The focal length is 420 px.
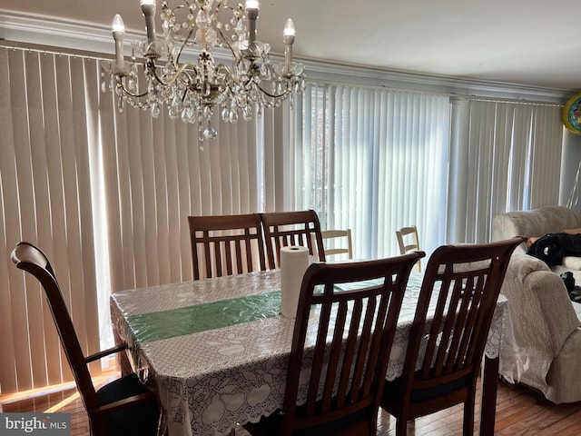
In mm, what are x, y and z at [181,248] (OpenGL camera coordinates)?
(-765, -213, -2938)

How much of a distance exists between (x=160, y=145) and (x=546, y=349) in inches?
103

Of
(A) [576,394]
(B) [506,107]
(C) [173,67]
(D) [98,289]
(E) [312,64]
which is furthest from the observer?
(B) [506,107]

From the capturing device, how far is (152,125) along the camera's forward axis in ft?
9.12

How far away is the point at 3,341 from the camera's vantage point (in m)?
2.49

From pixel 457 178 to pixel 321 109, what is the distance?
178 cm

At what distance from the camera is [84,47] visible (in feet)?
8.64

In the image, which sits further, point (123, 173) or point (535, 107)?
point (535, 107)

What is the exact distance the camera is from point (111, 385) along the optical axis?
1754 millimetres

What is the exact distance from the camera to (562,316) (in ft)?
7.48

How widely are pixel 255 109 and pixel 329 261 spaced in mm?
1364

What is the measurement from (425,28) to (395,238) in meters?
1.97

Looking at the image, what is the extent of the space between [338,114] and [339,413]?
2.63 m

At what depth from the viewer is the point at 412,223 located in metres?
4.12

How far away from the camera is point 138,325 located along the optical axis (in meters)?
1.64

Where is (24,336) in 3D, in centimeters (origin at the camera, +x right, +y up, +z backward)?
(-161, -72, -254)

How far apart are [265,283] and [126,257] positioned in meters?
1.11

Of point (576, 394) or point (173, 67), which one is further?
point (576, 394)

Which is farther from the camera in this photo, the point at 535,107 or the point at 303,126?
the point at 535,107

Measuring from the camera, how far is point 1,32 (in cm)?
238

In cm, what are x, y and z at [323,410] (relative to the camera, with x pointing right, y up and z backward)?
(11, -66, -143)

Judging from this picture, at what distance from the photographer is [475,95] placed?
174 inches

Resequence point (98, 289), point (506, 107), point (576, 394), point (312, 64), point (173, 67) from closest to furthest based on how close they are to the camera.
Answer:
1. point (173, 67)
2. point (576, 394)
3. point (98, 289)
4. point (312, 64)
5. point (506, 107)
